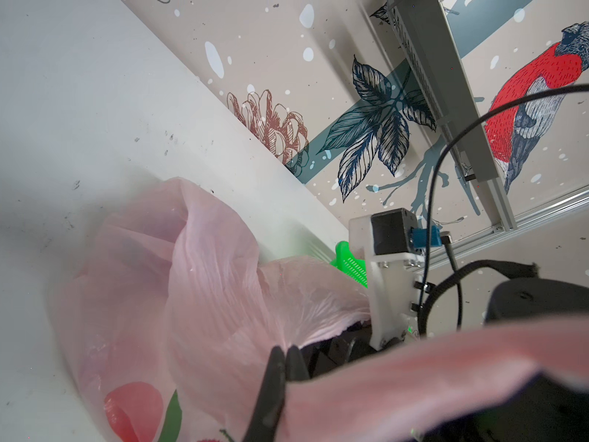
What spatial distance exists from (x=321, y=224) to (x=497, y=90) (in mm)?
502

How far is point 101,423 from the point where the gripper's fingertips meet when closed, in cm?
18.2

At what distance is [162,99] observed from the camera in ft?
1.31

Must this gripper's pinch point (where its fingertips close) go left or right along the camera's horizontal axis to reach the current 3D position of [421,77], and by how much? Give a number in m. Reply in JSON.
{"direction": "right", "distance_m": 0.213}

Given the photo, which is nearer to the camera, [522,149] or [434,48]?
[434,48]

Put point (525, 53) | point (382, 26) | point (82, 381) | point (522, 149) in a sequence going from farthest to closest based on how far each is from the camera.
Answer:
point (522, 149) > point (525, 53) > point (382, 26) > point (82, 381)

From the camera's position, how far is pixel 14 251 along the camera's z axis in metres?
0.18

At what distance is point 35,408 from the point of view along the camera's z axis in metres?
0.16

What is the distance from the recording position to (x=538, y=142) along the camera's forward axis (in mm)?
677

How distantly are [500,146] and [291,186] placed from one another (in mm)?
566

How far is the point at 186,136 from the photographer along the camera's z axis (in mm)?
406

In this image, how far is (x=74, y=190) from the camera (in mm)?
235

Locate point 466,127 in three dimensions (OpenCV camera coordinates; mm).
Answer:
(311, -160, 462)

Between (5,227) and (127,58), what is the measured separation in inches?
12.31

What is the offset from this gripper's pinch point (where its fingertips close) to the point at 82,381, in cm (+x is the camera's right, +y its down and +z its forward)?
(-15.2, 6.2, 8.3)

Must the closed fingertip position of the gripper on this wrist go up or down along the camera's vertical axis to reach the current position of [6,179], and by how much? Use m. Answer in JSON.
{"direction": "up", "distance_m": 0.081}

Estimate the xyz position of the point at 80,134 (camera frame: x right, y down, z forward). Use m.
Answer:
(-0.240, -0.090, 0.264)

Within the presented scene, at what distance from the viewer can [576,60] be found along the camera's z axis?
0.55 m

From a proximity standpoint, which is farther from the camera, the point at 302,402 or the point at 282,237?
the point at 282,237

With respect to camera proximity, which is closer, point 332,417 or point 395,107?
point 332,417

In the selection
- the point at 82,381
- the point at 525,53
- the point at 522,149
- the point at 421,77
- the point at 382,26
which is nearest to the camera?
the point at 82,381

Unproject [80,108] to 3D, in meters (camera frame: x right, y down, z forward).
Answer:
(-0.252, -0.124, 0.278)

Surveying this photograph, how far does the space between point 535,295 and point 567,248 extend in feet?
2.95

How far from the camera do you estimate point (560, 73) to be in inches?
22.42

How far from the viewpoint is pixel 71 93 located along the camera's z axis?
0.905 feet

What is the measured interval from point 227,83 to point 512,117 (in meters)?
0.69

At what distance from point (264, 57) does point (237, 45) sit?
0.06 metres
